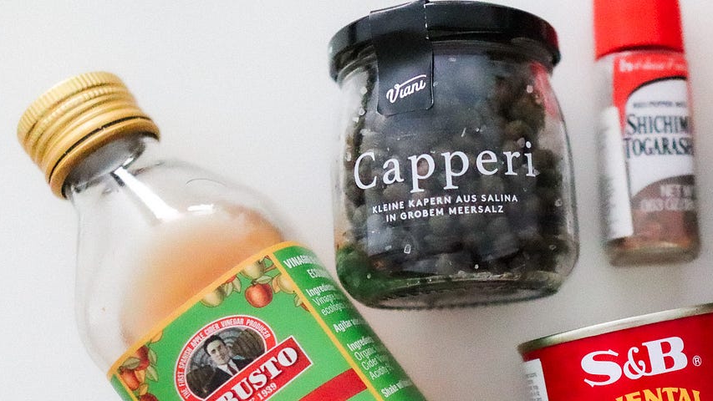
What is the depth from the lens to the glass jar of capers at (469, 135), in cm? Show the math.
Opposite edges: (453, 0), (453, 309)
Physical span parallel to the image plane ≈ 8.1 cm
Span in the image = 309 - 0 = 309 px
Focal length ≈ 1500 px
Distance from the camera = focal length · physical span / span in the image = 1500 · 8.1 / 309 = 39.3 cm
